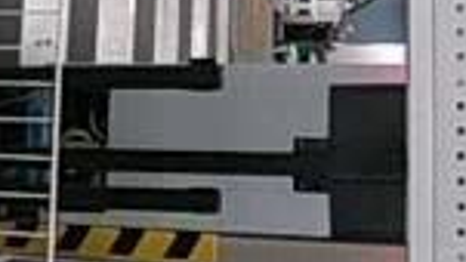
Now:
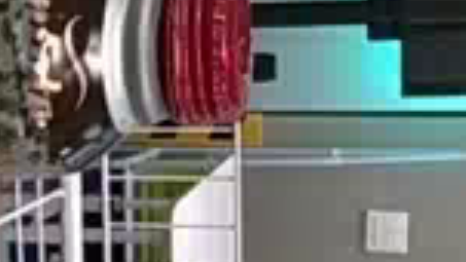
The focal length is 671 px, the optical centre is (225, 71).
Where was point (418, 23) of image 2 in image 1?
[338, 178]
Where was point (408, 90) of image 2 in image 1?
[337, 236]
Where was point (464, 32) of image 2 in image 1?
[384, 187]
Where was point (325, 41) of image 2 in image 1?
hidden
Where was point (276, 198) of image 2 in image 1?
out of view
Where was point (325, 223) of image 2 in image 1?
out of view
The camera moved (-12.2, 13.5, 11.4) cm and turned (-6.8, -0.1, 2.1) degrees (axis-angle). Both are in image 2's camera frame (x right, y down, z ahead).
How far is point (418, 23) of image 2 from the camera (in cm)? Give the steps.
In image 1: (338, 178)
Lens distortion: small
Without the rotation = (338, 178) rotated by (6.8, 0.1, -2.1) degrees = (340, 93)
Shift in x = 340 - 418 = -78 px
Pixels from centre = 340 - 225 = 115 px
Depth = (focal length * move right - pixels from centre * move ahead) / shift = (671 * (-12.2) - 115 * 11.4) / (-78) = (-8186.2 - 1311) / (-78) = -9497.2 / (-78) = 121.8 cm
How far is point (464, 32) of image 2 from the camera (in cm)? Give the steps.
In image 1: (384, 187)
Lens distortion: small
Without the rotation = (384, 187) rotated by (6.8, 0.1, -2.1) degrees = (386, 100)
Shift in x = 386 - 464 = -78 px
Pixels from centre = 386 - 225 = 161 px
Depth = (focal length * move right - pixels from centre * move ahead) / shift = (671 * (-12.2) - 161 * 11.4) / (-78) = (-8186.2 - 1835.4) / (-78) = -10021.6 / (-78) = 128.5 cm
